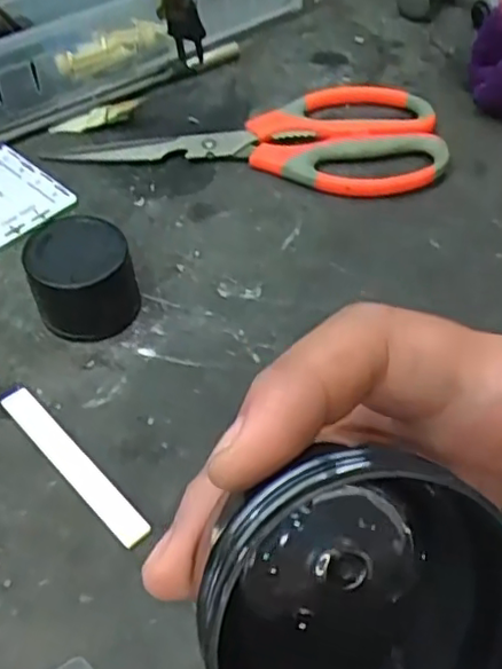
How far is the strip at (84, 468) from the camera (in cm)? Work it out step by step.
Edges: (11, 392), (140, 540)
True size ≈ 7.3 cm
Apparent size = √((140 - 11)² + (540 - 392)²) = 196 px
Focal length ≈ 700 px
Distance = focal length · true size / apparent size = 700 · 7.3 / 196 = 26.1 cm
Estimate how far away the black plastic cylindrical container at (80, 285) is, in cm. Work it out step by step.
Edges: (80, 215), (80, 341)
True size ≈ 5.2 cm
Apparent size = 341 - 215 = 126 px
Distance = focal length · true size / apparent size = 700 · 5.2 / 126 = 28.9 cm
